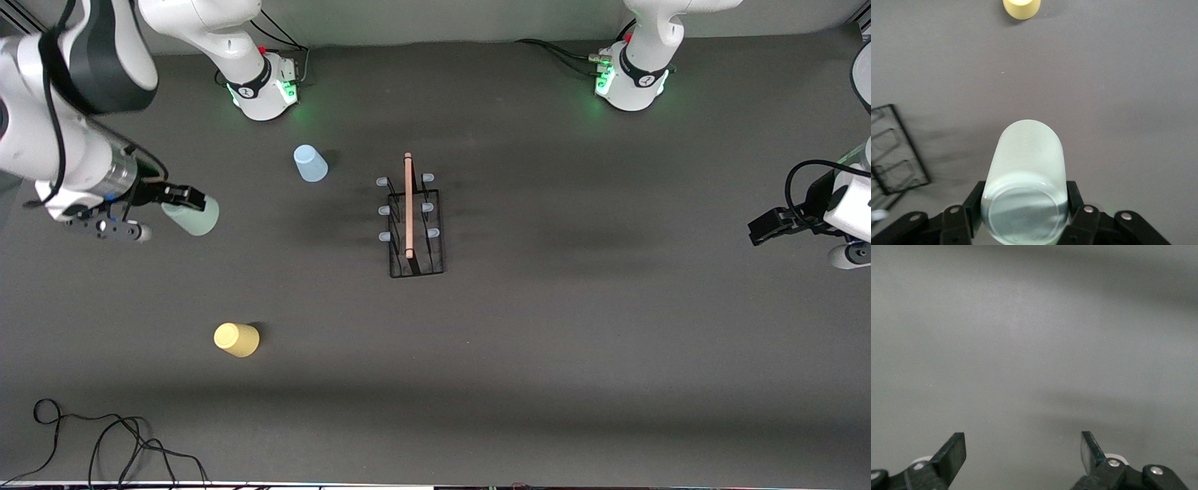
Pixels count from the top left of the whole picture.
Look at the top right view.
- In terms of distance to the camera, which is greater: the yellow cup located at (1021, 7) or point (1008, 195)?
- The yellow cup located at (1021, 7)
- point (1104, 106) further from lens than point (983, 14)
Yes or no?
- Yes
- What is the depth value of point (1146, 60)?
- Roughly 0.444 m
